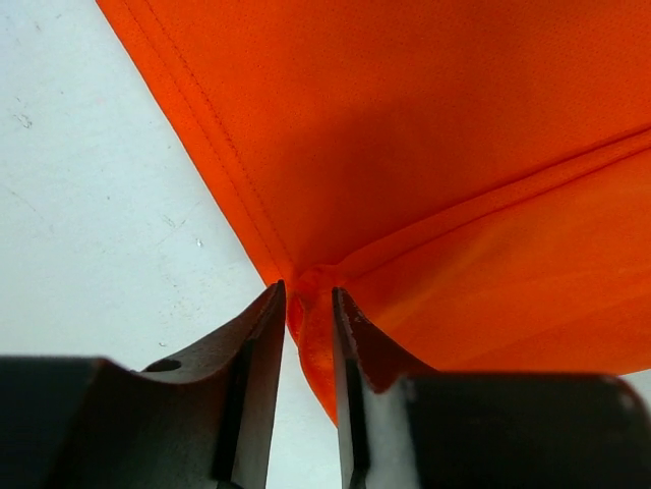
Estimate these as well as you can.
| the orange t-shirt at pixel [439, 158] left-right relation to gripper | Right. |
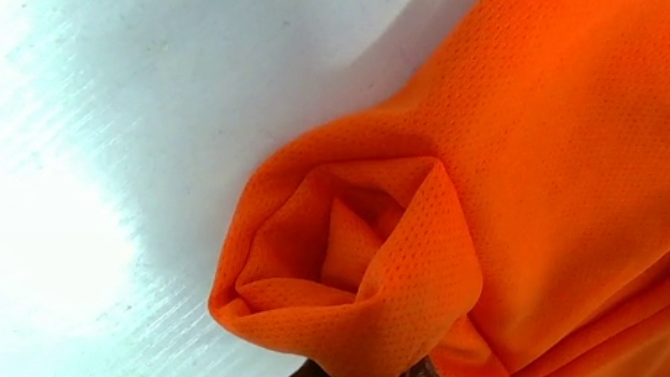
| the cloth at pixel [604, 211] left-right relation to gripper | Right. |
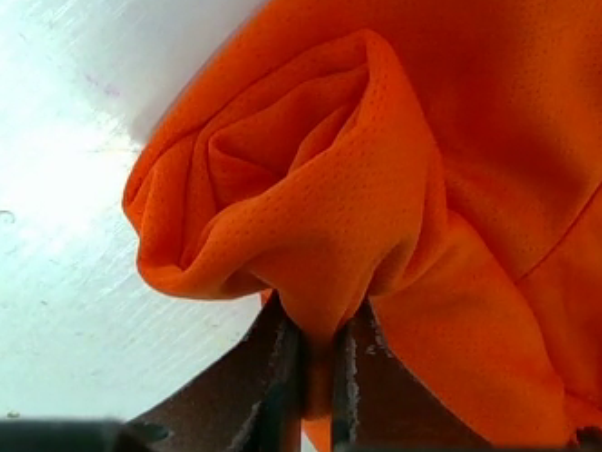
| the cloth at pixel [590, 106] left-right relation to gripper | Right. |
